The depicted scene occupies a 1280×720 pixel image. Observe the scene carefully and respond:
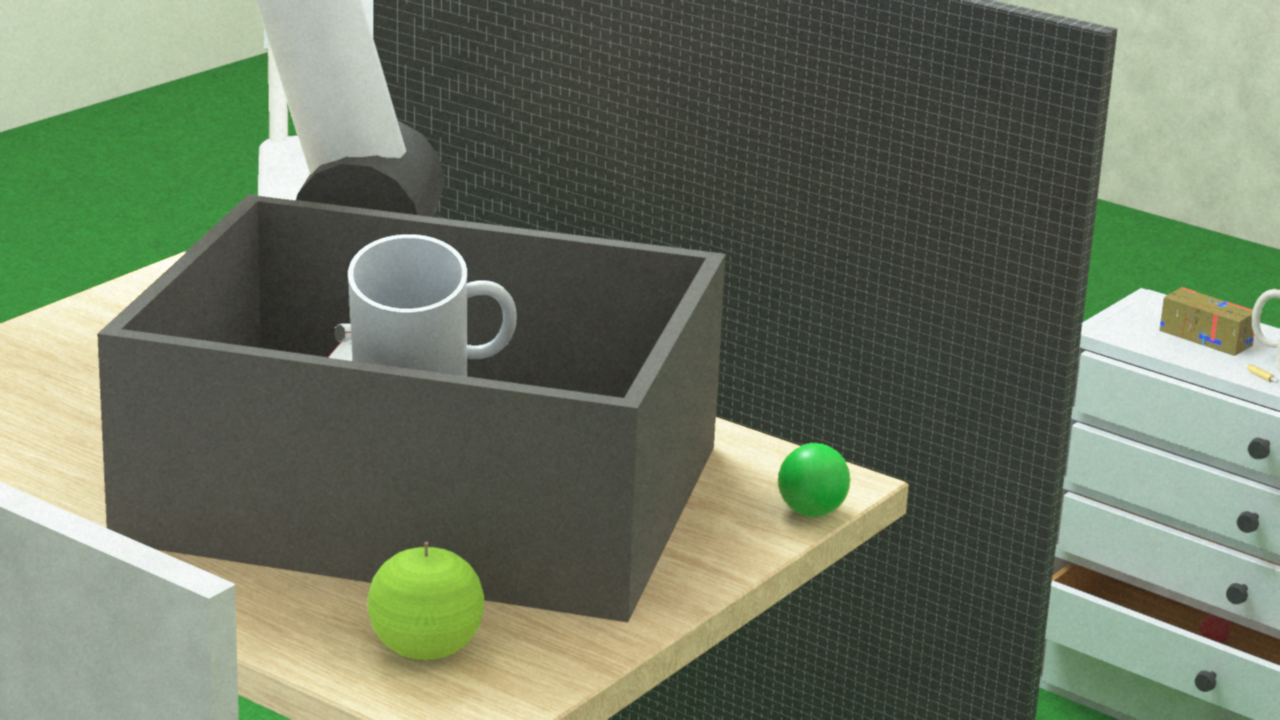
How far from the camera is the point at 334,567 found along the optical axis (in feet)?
6.316

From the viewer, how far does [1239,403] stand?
3.264 metres

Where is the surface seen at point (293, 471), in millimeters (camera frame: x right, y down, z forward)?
(-250, 80, 1901)

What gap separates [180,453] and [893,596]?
81.5 cm

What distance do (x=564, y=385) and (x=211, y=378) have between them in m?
0.359

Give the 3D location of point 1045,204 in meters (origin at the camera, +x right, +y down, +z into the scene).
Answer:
(0.346, -0.133, 2.244)

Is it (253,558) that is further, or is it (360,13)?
(360,13)

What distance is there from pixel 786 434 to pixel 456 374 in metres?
0.620

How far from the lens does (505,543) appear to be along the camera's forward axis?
6.179ft

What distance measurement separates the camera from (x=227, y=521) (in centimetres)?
193.1

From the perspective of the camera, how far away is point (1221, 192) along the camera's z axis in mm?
5198

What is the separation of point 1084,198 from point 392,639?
0.762 m

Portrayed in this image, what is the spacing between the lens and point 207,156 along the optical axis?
5390mm

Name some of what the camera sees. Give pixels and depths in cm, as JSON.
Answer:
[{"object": "ball", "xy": [814, 480], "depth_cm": 201.3}]

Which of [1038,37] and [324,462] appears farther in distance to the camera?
[1038,37]

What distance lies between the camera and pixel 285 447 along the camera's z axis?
74.59 inches

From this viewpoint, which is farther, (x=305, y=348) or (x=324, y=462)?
(x=305, y=348)

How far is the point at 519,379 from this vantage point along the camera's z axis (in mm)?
2156
